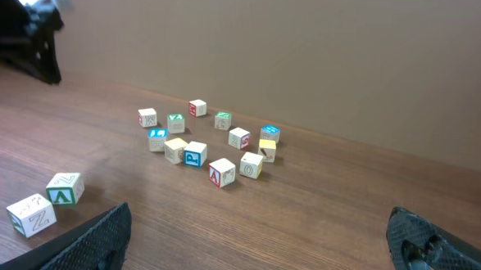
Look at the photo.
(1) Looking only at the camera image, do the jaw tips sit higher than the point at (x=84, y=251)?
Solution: Yes.
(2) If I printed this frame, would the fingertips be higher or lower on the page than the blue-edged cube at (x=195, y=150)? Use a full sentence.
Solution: The fingertips are lower in the frame.
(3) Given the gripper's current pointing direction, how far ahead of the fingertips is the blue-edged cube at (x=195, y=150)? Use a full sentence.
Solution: In the pointing direction, the distance still to close between the jaws and the blue-edged cube at (x=195, y=150) is 30.3cm.
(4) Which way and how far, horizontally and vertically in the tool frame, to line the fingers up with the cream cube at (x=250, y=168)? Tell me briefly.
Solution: The gripper should go 1.7cm left and 17.4cm down.
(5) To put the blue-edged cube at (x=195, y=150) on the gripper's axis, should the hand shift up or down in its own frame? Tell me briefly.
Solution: Move the gripper down.
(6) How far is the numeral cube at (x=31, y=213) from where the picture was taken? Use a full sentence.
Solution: The range from the camera to the numeral cube at (x=31, y=213) is 28.4cm.
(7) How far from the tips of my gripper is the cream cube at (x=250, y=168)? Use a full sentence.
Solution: Distance from the claw tips to the cream cube at (x=250, y=168) is estimated at 33.4cm.
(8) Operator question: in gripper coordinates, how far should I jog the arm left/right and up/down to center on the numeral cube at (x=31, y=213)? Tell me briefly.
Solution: Move 24.7cm left and 13.6cm down.
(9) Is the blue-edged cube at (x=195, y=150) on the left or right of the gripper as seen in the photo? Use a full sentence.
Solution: The lateral correction needed for the blue-edged cube at (x=195, y=150) is to the left.
